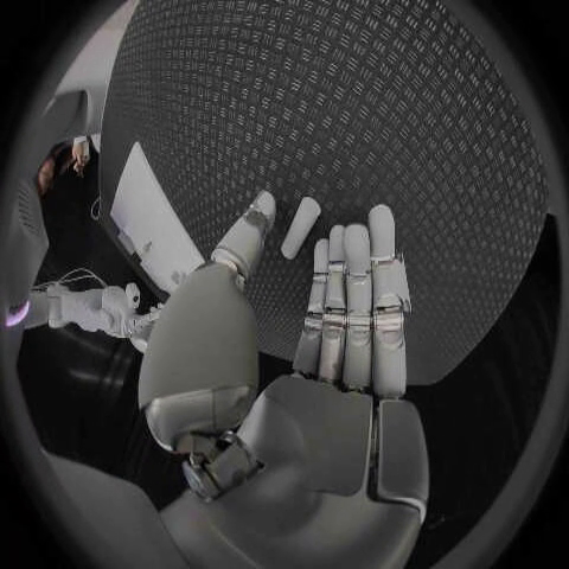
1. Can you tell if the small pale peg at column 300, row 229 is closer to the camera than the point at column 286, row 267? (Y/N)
Y
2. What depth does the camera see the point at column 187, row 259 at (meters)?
about 0.259 meters
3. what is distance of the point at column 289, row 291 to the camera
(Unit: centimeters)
about 21.6 centimeters
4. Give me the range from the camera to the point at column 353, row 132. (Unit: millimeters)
about 79 millimeters
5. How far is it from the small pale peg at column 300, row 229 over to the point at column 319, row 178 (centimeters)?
about 3.5 centimeters
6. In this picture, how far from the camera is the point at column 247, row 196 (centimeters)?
about 14.1 centimeters
